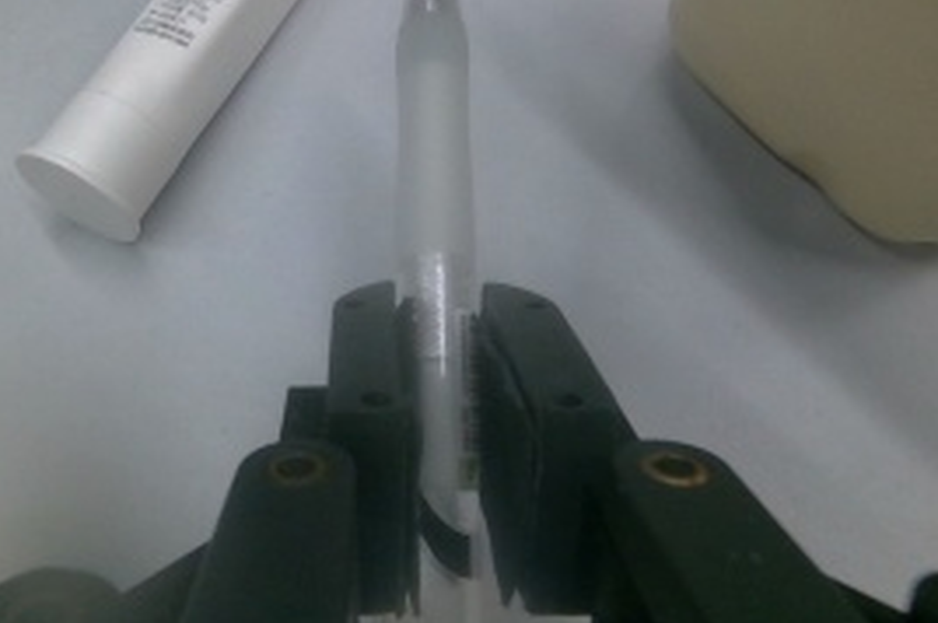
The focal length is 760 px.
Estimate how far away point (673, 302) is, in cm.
14.7
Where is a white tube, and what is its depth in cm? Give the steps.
Pixel: (99, 166)
Opposite edges: (141, 16), (230, 90)
Span in pixels = sqrt((230 - 141)**2 + (90 - 16)**2) = 116 px
Physical span ~ 2.3 cm
Distance = focal length * physical span / span in pixels = 760 * 2.3 / 116 = 15.1 cm
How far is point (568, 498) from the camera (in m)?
0.072
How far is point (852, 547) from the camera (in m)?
0.127
